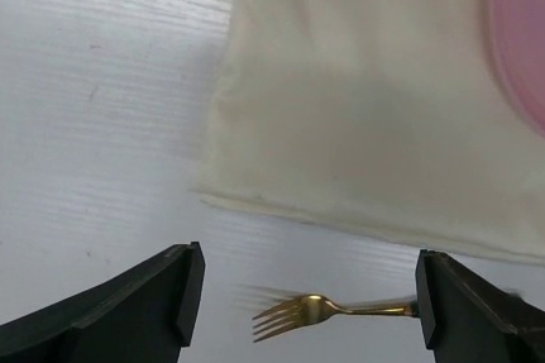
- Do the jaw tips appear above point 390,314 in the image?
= yes
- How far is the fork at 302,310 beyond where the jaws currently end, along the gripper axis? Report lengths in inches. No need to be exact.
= 3
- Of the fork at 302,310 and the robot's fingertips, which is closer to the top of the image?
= the robot's fingertips
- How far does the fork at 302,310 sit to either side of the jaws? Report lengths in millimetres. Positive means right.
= -10
